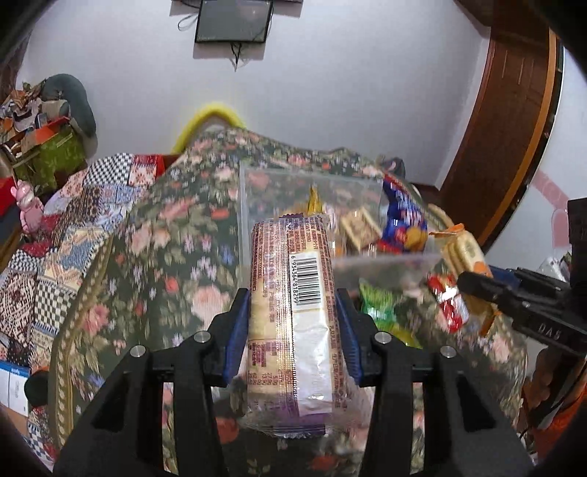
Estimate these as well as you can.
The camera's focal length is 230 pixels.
**Depth check: which is nearer the camera, pixel (152,318) or the biscuit pack @ (292,323)?**
biscuit pack @ (292,323)

**Let me know the depth of pixel (411,270). Measure in cm.**
24.7

**pixel (127,158) further from lens than pixel (401,89)**
No

**Which of pixel (246,210) and pixel (303,78) is at the greater distance from the camera?**
pixel (303,78)

**What distance separates the biscuit pack @ (292,323) from pixel (211,236), in cm?**
22.0

**i need the depth for pixel (211,236)
Measure in cm.**
28.3

